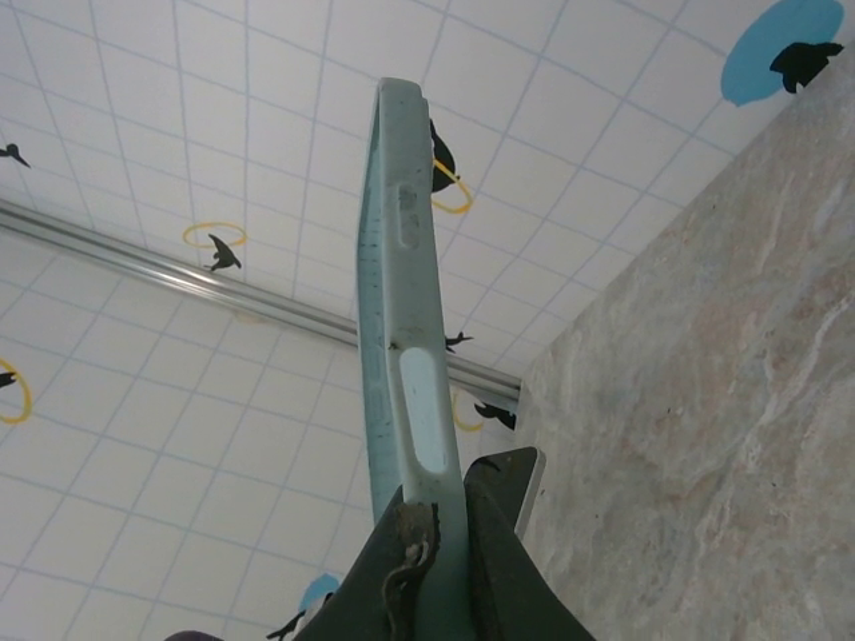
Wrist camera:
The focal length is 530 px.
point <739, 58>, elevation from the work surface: 5 cm
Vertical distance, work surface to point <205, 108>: 49 cm
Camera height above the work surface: 25 cm
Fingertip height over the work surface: 23 cm
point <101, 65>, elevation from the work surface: 59 cm
